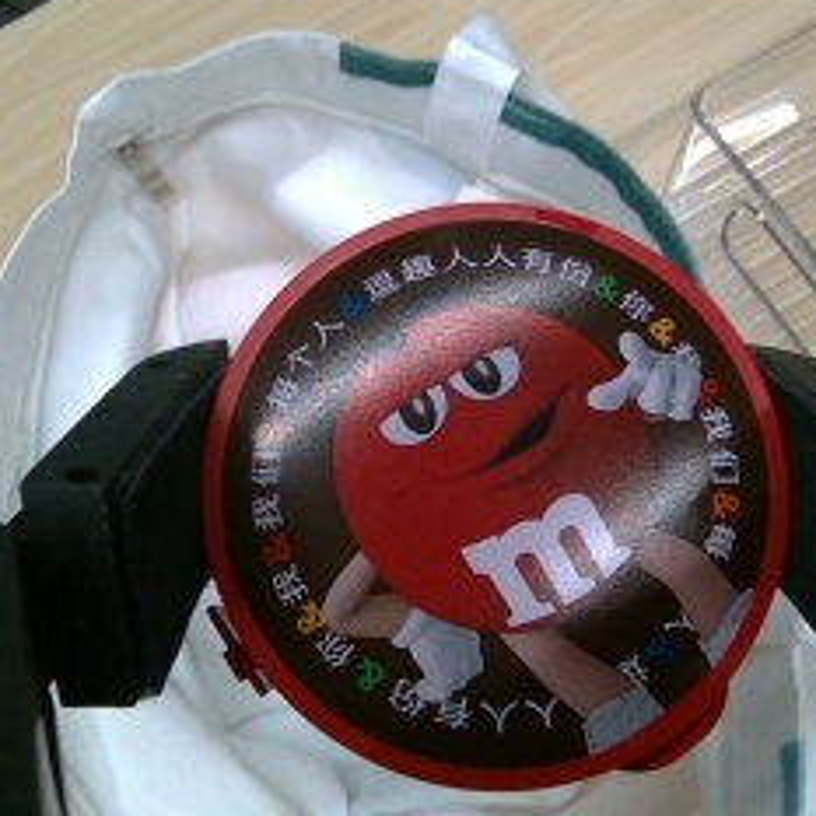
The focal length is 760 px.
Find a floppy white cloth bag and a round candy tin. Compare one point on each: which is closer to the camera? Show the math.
Floppy white cloth bag: at (250, 152), depth ≈ 27.4 cm
Round candy tin: at (499, 506), depth ≈ 8.1 cm
Comparison: 8.1 < 27.4
Closer: round candy tin
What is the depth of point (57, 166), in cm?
34.5
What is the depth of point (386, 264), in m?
0.085
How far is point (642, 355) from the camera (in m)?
0.084
